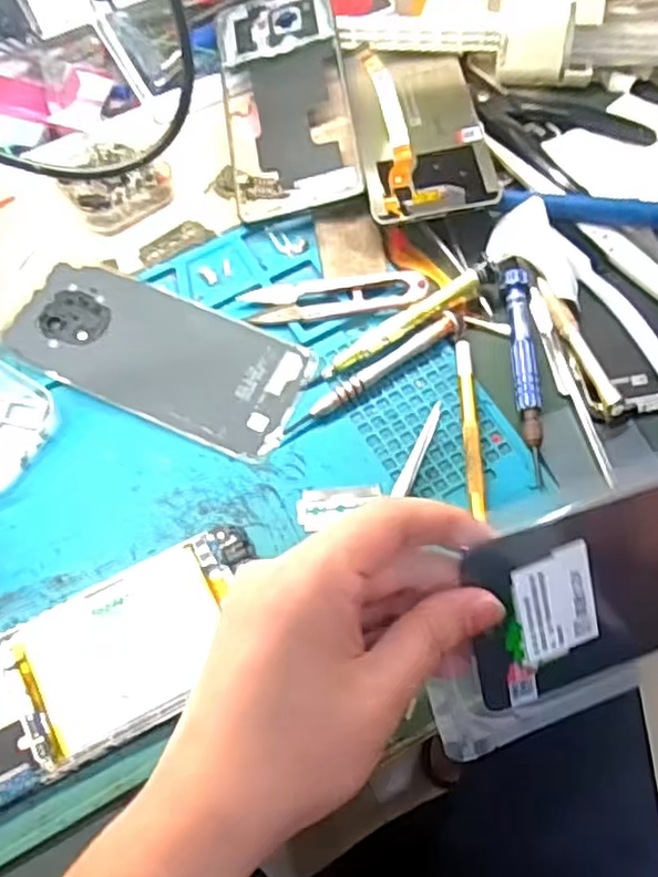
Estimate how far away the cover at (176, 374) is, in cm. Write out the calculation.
Opposite edges: (28, 302), (293, 413)
Physical size across the view ≈ 15.6 cm
Apparent size = √((293 − 28)² + (413 − 302)²) = 287 px
Focal length ≈ 720 px
Distance = focal length × physical size / apparent size = 720 × 15.6 / 287 = 39.1 cm
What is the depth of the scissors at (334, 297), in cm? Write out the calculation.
Opposite edges: (239, 305), (430, 283)
Physical size across the view ≈ 10.7 cm
Apparent size = √((430 − 239)² + (305 − 283)²) = 192 px
Distance = focal length × physical size / apparent size = 720 × 10.7 / 192 = 40.1 cm
